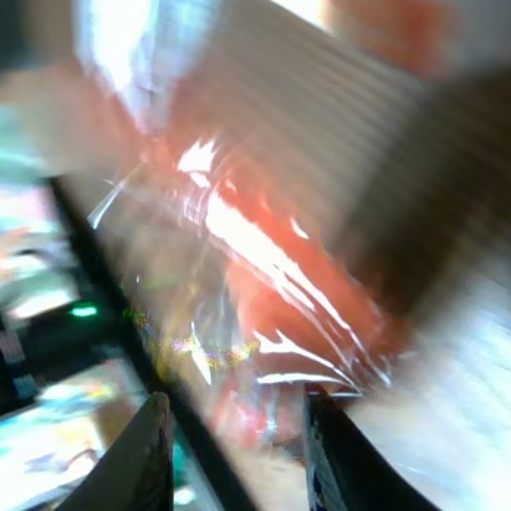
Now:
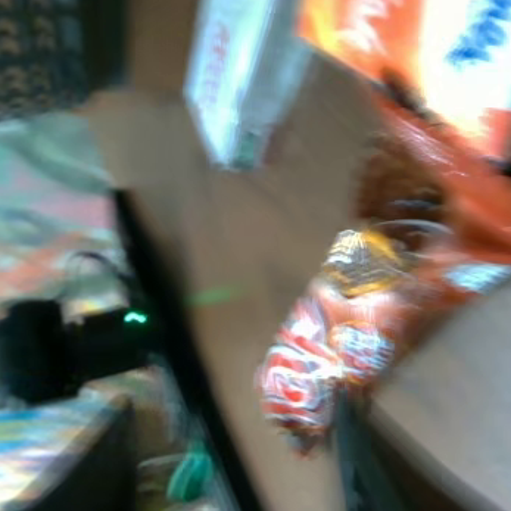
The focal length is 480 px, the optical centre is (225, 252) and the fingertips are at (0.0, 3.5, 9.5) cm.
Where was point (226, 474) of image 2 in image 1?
[205, 470]
